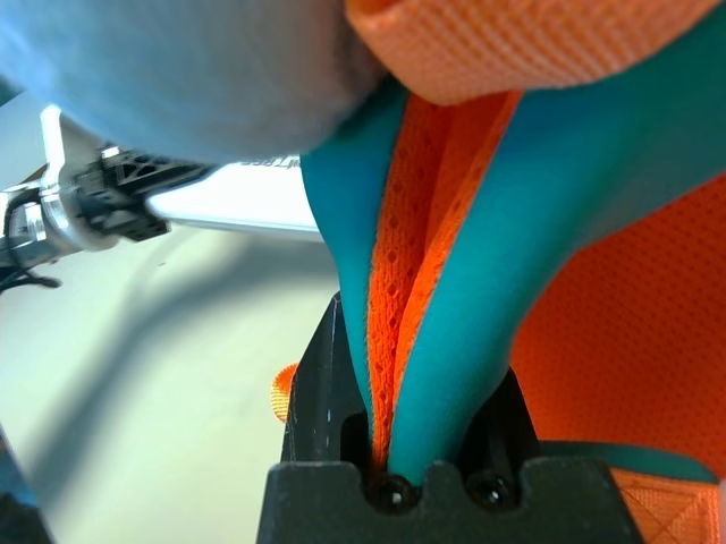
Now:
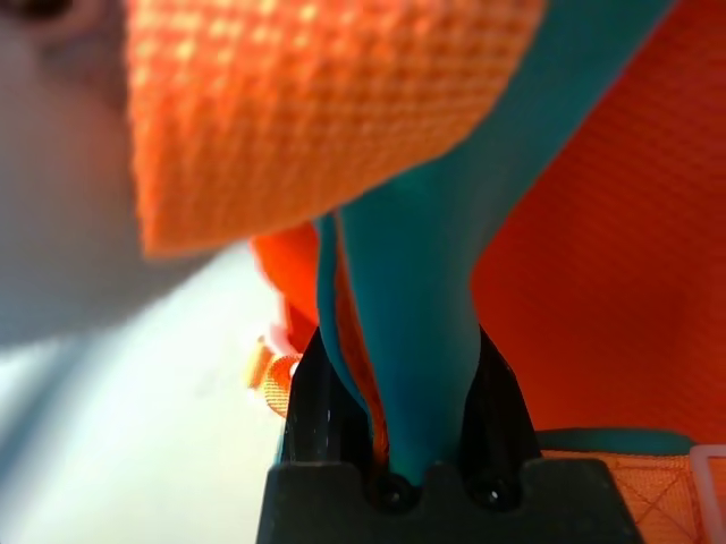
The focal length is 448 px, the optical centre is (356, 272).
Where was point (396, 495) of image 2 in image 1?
on the gripper
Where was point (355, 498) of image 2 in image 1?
on the gripper
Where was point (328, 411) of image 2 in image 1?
on the gripper
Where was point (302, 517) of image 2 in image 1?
on the gripper
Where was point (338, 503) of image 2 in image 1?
on the gripper
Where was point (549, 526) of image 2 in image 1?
on the gripper
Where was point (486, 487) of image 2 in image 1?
on the gripper
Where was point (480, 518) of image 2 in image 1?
on the gripper
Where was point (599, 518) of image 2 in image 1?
on the gripper
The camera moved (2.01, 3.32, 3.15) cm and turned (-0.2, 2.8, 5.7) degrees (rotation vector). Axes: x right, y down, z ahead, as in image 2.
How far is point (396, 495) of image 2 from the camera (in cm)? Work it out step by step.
Match in image 1: it moves with the camera, so can't triangulate
Depth: about 6.7 cm
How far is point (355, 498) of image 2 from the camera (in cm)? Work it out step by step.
Match in image 1: it moves with the camera, so can't triangulate
Depth: about 6.3 cm
